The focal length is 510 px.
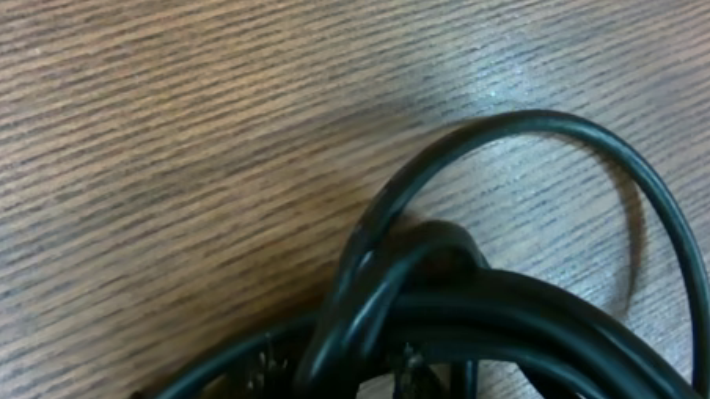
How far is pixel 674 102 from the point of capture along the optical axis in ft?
0.489

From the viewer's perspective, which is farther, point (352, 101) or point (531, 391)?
point (531, 391)

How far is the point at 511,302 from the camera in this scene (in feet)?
0.317

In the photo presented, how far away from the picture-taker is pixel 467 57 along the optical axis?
123mm

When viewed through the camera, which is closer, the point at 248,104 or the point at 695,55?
the point at 248,104

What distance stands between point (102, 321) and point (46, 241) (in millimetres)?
19

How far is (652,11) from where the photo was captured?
144mm

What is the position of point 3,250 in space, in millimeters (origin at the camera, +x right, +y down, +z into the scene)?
(-64, 9, 90)

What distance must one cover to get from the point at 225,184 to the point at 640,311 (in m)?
0.123

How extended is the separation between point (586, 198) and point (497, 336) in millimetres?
61

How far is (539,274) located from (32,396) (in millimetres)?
118

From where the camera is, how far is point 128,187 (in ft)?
0.320

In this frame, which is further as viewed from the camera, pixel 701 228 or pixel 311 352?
pixel 701 228

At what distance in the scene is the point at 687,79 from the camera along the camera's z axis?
15.0 cm

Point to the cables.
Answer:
[542,307]

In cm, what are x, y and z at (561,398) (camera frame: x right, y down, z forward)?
(4.3, 4.1, 10.6)

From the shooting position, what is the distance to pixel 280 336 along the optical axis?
0.105 meters

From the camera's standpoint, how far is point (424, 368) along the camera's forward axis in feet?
0.280
